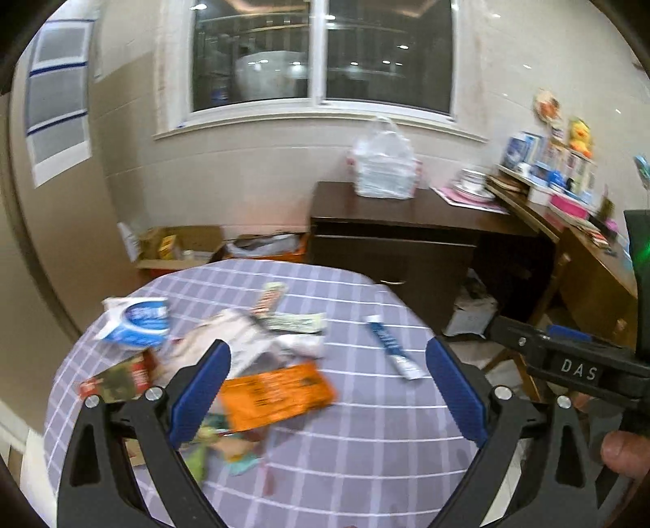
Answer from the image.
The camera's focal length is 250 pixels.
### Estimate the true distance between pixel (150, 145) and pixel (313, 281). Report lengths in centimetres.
126.1 cm

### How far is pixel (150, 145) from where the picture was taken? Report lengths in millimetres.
Estimated at 947 mm.

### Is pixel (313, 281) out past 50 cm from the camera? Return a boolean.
False

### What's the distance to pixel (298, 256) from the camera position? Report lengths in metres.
Maybe 1.048 m.

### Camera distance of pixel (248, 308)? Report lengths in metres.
The camera is 0.336 m from pixel (248, 308).

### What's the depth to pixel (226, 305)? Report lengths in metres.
The camera is 0.336 m from pixel (226, 305).

